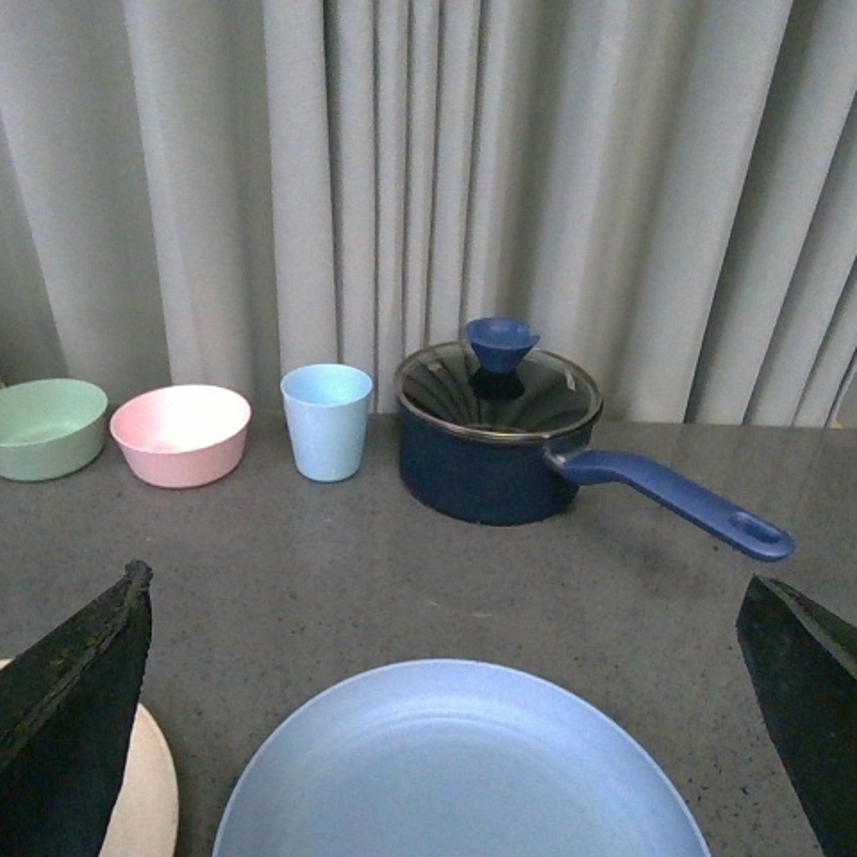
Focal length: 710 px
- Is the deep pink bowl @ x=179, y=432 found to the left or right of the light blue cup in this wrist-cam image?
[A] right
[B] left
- B
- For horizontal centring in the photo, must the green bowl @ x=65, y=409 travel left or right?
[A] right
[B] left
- A
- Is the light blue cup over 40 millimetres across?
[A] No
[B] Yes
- B
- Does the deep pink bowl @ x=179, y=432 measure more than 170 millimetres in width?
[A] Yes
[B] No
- B
